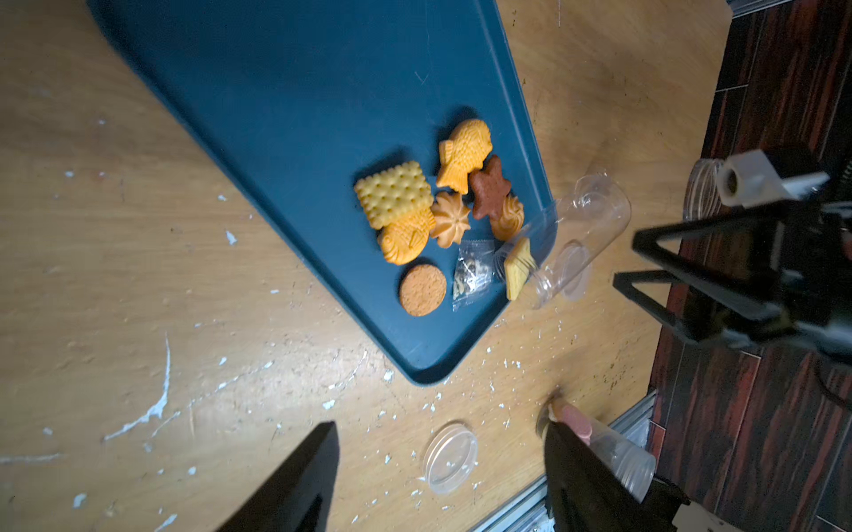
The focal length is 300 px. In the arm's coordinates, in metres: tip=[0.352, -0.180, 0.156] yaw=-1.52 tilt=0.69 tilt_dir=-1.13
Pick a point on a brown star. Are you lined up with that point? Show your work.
Brown star: pixel (489, 185)
Spot straight below the gripper: (310, 308)
Gap right in the picture ~ 0.144 m
Gap up in the picture ~ 0.078 m
Picture right, in the arm's axes = (cos(yaw), sin(yaw)) = (cos(-1.52), sin(-1.52)) = (0.051, -0.999)
Picture up, in the arm's axes = (-sin(yaw), cos(yaw)) = (0.999, 0.051)
Move = gap right * picture right + gap up * picture up = 0.144 * (0.051, -0.999) + 0.078 * (0.999, 0.051) = (0.085, -0.140) m
Goal = tip + move = (0.352, -0.180) + (0.085, -0.140) = (0.437, -0.320) m
Length of the move = sqrt(0.085**2 + (-0.140)**2) = 0.164 m
Lined up (within 0.02 m)? 0.164 >= 0.02, so no
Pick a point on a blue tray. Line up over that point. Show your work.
Blue tray: pixel (315, 93)
Spot straight below the gripper: (310, 308)
Gap right in the picture ~ 0.013 m
Gap up in the picture ~ 0.127 m
Picture right, in the arm's axes = (cos(yaw), sin(yaw)) = (cos(-1.52), sin(-1.52)) = (0.051, -0.999)
Picture up, in the arm's axes = (-sin(yaw), cos(yaw)) = (0.999, 0.051)
Move = gap right * picture right + gap up * picture up = 0.013 * (0.051, -0.999) + 0.127 * (0.999, 0.051) = (0.128, -0.007) m
Goal = tip + move = (0.352, -0.180) + (0.128, -0.007) = (0.480, -0.187) m
Length of the move = sqrt(0.128**2 + (-0.007)**2) = 0.128 m
Lined up before moving (within 0.02 m)? 0.128 >= 0.02, so no
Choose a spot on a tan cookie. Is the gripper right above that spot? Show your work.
Tan cookie: pixel (424, 283)
Spot straight below the gripper: (310, 308)
Gap right in the picture ~ 0.087 m
Gap up in the picture ~ 0.005 m
Picture right, in the arm's axes = (cos(yaw), sin(yaw)) = (cos(-1.52), sin(-1.52)) = (0.051, -0.999)
Picture up, in the arm's axes = (-sin(yaw), cos(yaw)) = (0.999, 0.051)
Move = gap right * picture right + gap up * picture up = 0.087 * (0.051, -0.999) + 0.005 * (0.999, 0.051) = (0.009, -0.087) m
Goal = tip + move = (0.352, -0.180) + (0.009, -0.087) = (0.361, -0.267) m
Length of the move = sqrt(0.009**2 + (-0.087)**2) = 0.087 m
Lined up (within 0.02 m)? 0.087 >= 0.02, so no
